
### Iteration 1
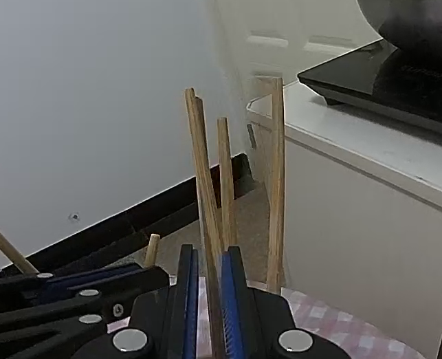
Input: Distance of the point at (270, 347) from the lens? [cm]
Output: about 8cm
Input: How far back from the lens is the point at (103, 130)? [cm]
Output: about 157cm

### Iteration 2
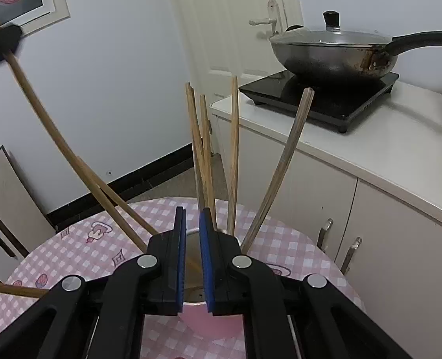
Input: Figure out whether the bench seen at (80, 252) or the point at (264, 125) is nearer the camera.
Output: the bench seen at (80, 252)
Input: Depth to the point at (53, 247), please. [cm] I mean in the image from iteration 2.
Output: about 36cm
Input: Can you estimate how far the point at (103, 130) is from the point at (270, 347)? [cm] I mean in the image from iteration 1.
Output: about 157cm

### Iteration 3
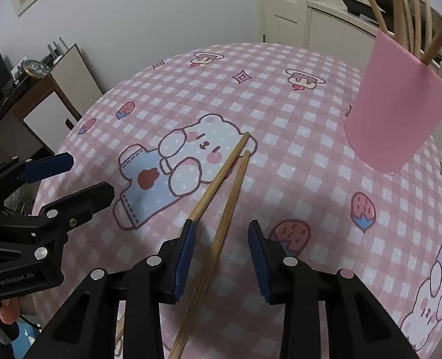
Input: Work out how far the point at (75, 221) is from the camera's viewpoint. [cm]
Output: about 8cm
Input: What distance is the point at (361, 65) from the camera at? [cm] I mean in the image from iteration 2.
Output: about 35cm
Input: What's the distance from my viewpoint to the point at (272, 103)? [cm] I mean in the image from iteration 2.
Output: about 47cm

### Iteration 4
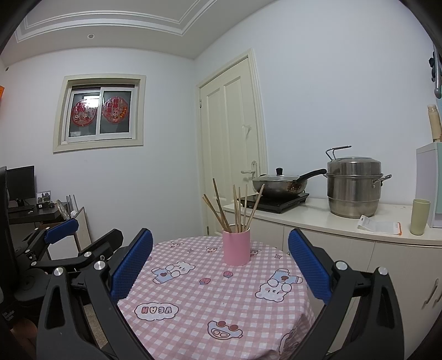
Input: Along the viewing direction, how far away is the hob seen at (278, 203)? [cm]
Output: about 74cm
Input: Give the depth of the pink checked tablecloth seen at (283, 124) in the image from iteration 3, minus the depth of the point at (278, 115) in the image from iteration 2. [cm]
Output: -31cm
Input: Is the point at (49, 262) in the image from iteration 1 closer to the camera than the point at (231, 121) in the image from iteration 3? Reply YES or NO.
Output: NO
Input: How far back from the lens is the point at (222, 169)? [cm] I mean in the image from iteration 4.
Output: about 170cm
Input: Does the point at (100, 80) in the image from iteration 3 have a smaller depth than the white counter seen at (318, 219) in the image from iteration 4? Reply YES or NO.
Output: NO
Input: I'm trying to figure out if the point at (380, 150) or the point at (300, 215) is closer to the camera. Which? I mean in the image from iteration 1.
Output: the point at (380, 150)
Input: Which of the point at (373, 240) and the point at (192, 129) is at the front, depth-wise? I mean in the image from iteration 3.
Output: the point at (373, 240)
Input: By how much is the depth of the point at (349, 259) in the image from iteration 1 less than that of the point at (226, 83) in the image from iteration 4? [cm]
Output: 102cm
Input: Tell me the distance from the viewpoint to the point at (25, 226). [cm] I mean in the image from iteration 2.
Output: about 97cm
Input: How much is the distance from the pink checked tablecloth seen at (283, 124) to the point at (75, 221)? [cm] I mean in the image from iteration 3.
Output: about 18cm
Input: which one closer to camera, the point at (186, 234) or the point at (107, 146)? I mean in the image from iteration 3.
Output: the point at (186, 234)
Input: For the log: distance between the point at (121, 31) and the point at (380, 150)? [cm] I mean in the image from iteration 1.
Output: about 129cm
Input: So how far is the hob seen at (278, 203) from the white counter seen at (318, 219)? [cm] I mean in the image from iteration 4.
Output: about 20cm
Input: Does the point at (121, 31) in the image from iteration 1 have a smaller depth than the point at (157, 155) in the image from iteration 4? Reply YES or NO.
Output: YES
